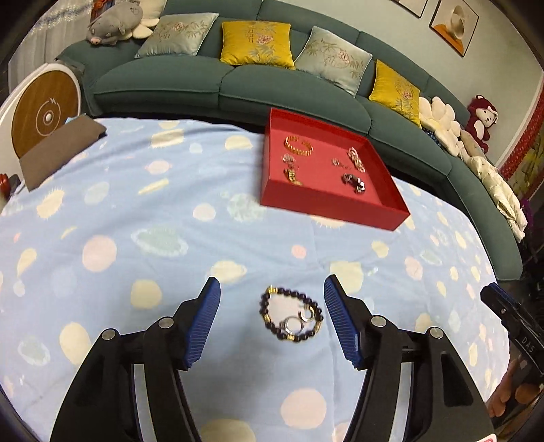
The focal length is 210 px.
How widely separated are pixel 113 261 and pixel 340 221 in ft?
0.98

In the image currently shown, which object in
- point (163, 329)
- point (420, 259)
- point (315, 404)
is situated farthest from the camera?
point (420, 259)

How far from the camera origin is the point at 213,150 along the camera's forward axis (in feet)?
1.06

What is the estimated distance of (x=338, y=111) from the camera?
78.8cm

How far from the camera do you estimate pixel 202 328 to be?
0.266 ft

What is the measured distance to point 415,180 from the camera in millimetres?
1194

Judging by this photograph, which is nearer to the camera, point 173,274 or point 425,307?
point 173,274

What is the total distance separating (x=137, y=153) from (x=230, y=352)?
317mm

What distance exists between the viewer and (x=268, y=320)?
0.19 meters

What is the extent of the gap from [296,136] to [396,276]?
33.9 cm

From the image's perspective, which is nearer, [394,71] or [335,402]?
[335,402]

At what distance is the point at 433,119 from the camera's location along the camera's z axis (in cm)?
106.7

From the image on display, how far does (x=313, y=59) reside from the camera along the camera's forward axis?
90.4 cm

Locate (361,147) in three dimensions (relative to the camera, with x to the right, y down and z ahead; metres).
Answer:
(0.209, -0.193, 0.442)

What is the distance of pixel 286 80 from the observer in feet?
2.58

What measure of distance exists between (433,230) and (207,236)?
0.46 m

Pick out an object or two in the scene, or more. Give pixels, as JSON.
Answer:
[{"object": "bracelet", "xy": [291, 317]}]

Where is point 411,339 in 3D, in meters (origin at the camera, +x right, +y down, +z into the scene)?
(0.058, 0.046, 0.065)
